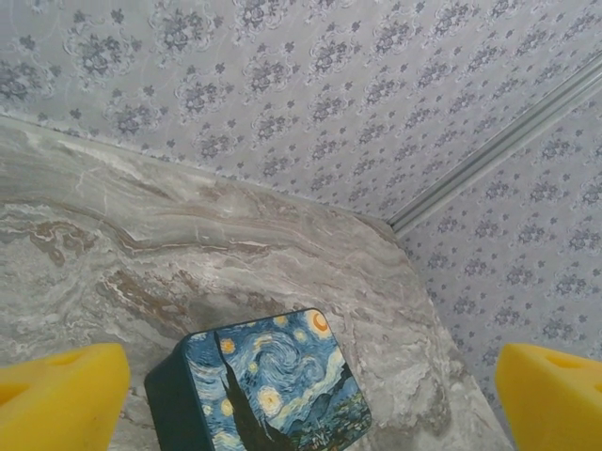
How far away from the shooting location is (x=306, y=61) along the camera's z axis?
46.4cm

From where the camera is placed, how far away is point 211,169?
55.8 cm

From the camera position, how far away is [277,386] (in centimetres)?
31.3

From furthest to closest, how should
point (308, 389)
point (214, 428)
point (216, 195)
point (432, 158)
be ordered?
point (432, 158)
point (216, 195)
point (308, 389)
point (214, 428)

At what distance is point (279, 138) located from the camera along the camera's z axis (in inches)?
22.01

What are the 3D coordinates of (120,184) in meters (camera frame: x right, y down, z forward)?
(-0.204, -0.047, 0.420)

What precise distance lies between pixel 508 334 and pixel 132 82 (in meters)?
0.759

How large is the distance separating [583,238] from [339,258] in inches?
17.33

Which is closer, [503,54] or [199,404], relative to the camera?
[199,404]

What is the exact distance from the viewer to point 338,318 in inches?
21.47

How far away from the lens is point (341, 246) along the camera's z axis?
0.676m

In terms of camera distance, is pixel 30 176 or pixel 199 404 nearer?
pixel 199 404

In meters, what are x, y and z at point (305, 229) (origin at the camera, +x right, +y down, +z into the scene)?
(0.011, 0.007, 0.626)

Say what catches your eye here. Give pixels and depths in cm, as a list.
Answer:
- box (273, 385): 31.0 cm

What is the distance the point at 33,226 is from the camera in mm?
327

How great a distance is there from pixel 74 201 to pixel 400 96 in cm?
47.2

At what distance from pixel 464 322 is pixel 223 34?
2.295ft

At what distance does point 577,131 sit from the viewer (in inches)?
27.10
